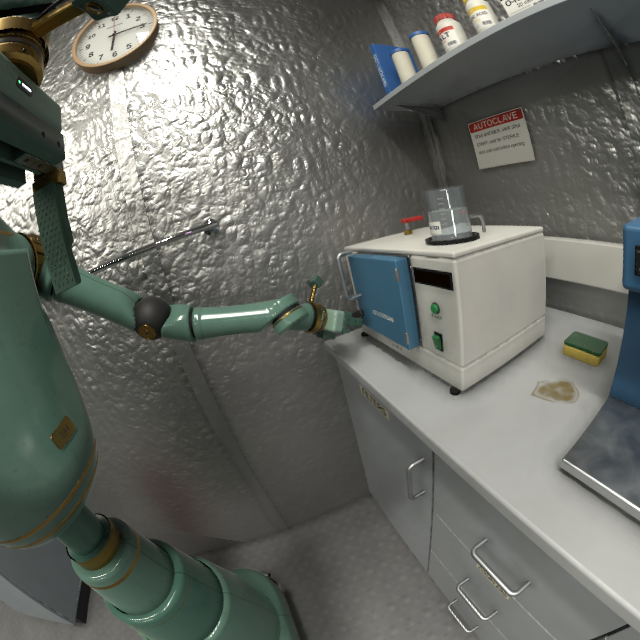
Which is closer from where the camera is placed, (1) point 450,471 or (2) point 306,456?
(1) point 450,471

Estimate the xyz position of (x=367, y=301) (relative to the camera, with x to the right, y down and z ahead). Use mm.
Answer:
(112, -43, 671)

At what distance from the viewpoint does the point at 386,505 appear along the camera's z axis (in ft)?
2.98

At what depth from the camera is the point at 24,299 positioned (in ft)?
0.91

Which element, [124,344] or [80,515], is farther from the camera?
[124,344]

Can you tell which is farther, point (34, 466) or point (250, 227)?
point (250, 227)

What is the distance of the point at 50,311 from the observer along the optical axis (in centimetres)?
61.1

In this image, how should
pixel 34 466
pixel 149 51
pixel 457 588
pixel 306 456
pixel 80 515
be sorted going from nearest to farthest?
pixel 34 466, pixel 80 515, pixel 457 588, pixel 149 51, pixel 306 456

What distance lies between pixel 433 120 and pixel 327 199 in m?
0.53

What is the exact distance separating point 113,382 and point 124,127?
767mm

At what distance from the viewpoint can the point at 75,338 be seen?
0.66 m

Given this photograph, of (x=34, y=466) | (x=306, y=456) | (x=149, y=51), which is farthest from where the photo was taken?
(x=306, y=456)

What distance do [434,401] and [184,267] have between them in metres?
0.70

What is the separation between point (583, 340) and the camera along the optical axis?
426mm

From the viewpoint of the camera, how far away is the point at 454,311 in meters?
0.43

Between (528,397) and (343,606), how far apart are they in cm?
99.7

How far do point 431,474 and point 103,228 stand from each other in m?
1.01

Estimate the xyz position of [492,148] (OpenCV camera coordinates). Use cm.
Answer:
(51.5, -51.2, 64.6)

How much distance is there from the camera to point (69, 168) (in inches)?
20.98

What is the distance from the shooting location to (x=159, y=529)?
887mm

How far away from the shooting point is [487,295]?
433 mm

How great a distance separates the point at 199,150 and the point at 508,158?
0.88 metres

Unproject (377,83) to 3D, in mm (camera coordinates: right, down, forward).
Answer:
(200, -823, 754)
